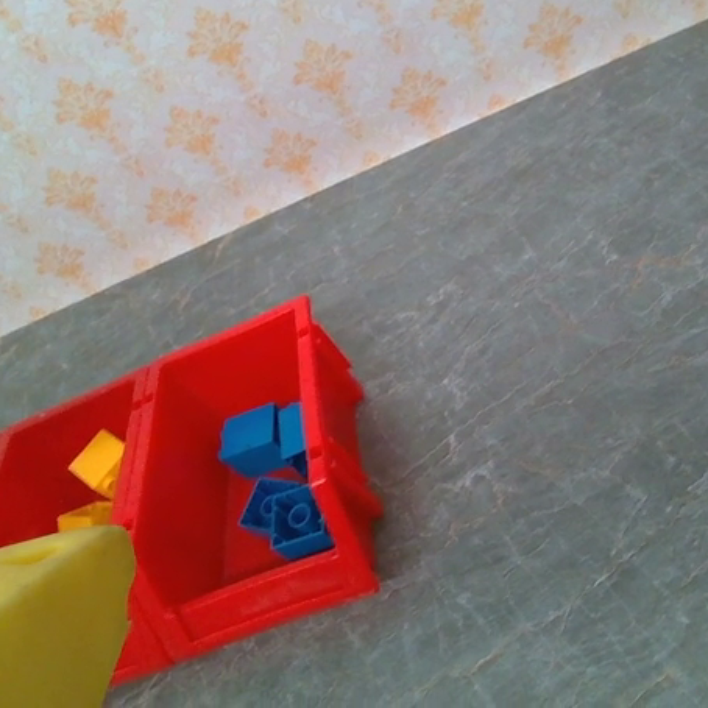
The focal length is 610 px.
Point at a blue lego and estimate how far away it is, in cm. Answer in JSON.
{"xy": [251, 449], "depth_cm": 39.0}
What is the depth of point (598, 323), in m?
0.395
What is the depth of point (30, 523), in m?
0.401
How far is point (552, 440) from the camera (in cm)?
35.5
